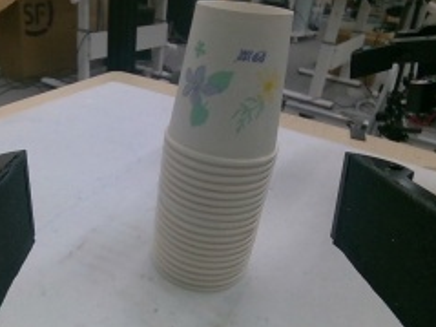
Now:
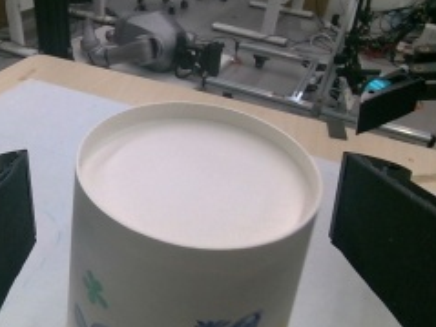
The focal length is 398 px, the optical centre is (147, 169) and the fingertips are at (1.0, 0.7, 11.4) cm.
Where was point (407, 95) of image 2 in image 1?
[387, 56]
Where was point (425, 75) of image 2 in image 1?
[398, 44]
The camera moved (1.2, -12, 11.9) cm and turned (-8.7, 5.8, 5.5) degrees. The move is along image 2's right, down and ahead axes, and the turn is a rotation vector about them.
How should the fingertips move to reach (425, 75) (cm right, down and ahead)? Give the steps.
In image 1: (398, 44)
Lens distortion: small
With the camera's turn undone = (398, 44) rotated by (8.7, -5.8, -5.5) degrees = (343, -39)
Shift in y = -39 − 75 = -114 px
Pixels from centre = -39 − 169 = -208 px
Depth = (focal length × move down − pixels from centre × move ahead) ÷ shift = (398 × (-12) − (-208) × 11.9) ÷ (-114) = (-4776 − (-2475.2)) ÷ (-114) = -2300.8 ÷ (-114) = 20.2 cm
Right of the camera ≈ 14.3 cm
Down from the camera ≈ -4.8 cm
Offset = (right, down, depth) − fingertips = (14.3, -4.8, 20.2) − (1.0, 0.7, 11.4) = (13.3, -5.5, 8.8) cm
Between the fingers? no
